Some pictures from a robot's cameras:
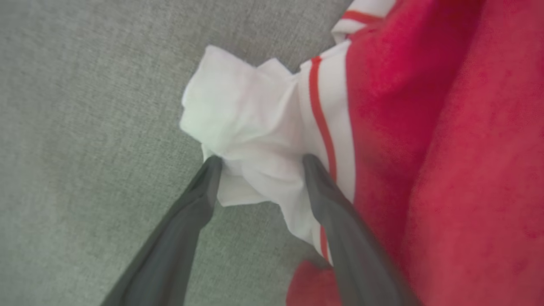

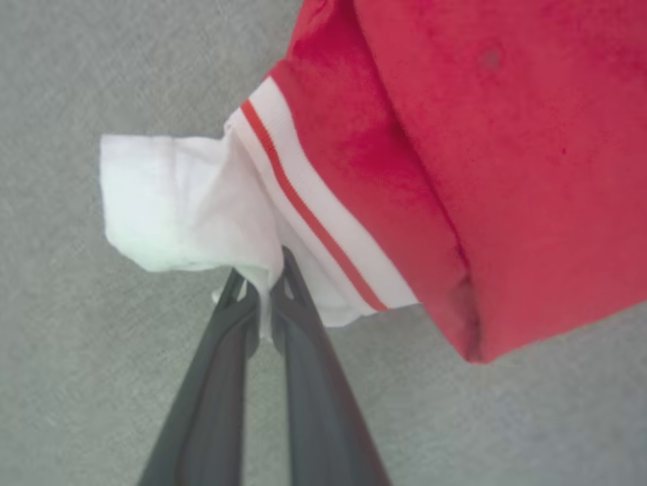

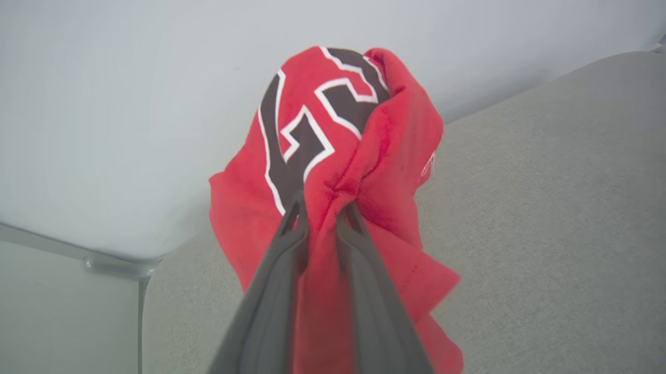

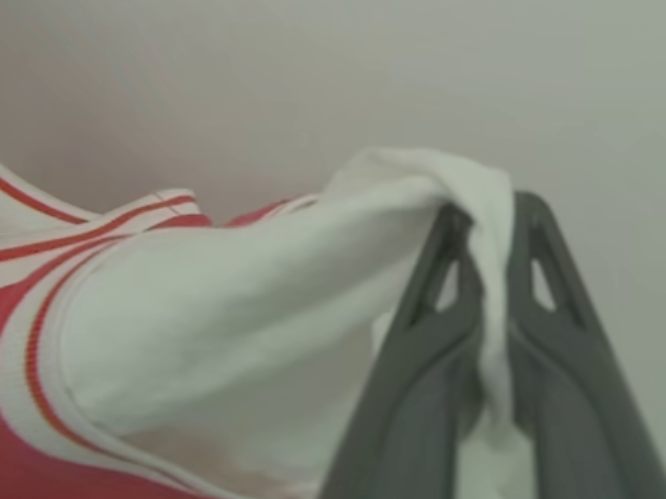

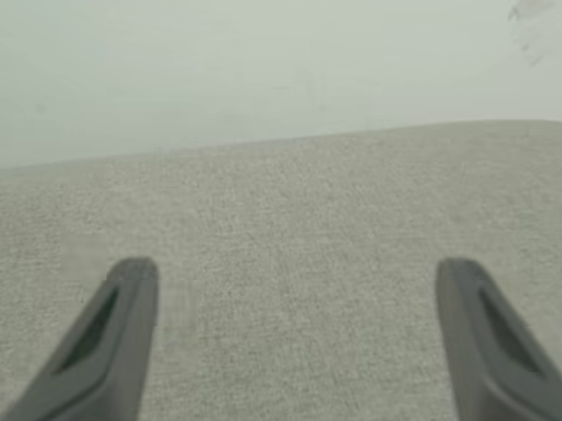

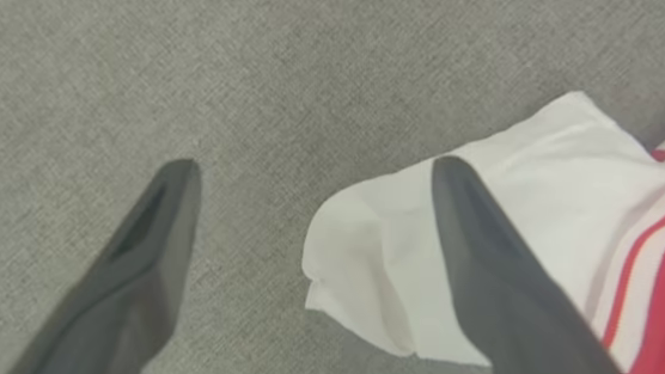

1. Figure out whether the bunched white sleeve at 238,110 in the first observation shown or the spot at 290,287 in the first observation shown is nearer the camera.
bunched white sleeve at 238,110 in the first observation shown
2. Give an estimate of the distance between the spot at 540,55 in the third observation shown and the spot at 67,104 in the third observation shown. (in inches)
37.3
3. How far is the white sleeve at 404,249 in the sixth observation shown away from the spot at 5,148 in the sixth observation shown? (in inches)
6.8
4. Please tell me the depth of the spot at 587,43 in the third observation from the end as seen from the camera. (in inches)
10.0
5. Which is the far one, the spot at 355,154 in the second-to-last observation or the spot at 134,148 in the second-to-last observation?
spot at 134,148 in the second-to-last observation
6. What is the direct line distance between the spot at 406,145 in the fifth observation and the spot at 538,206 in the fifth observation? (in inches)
4.0
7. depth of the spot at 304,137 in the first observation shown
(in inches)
3.7
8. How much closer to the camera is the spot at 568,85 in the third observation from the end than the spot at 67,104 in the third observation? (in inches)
2.6
